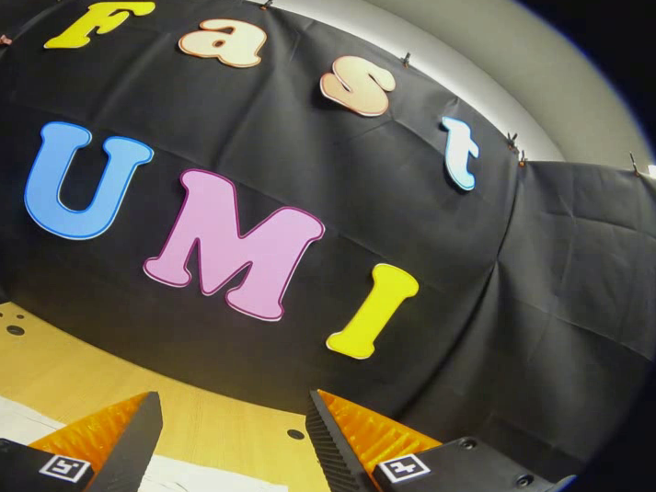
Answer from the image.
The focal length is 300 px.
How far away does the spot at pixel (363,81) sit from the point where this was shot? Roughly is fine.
27 in
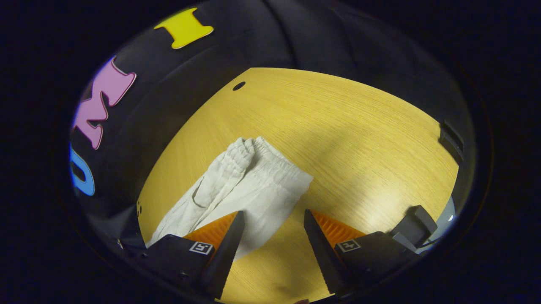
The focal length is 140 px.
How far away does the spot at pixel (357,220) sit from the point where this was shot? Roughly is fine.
4 in
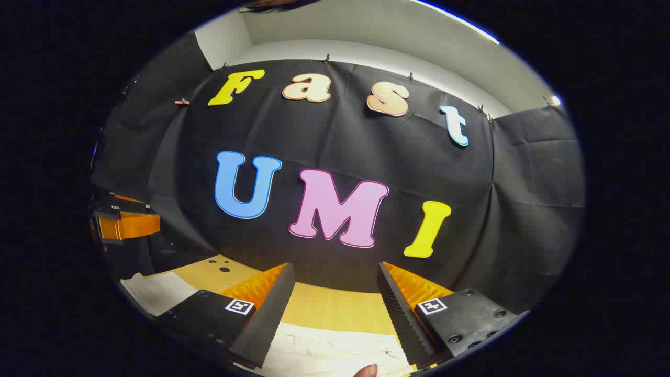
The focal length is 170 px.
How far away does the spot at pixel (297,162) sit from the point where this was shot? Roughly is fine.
24 in
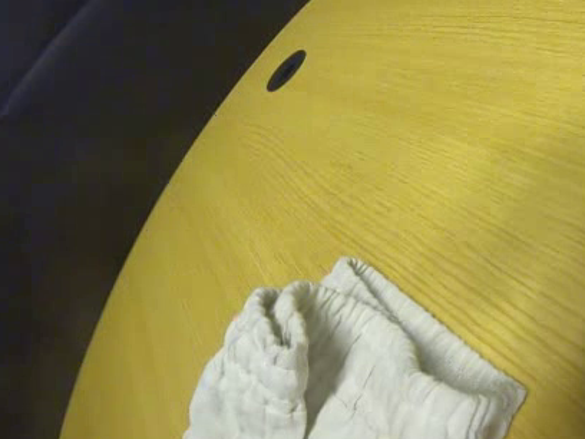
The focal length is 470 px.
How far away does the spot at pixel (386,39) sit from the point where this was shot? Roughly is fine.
12 in
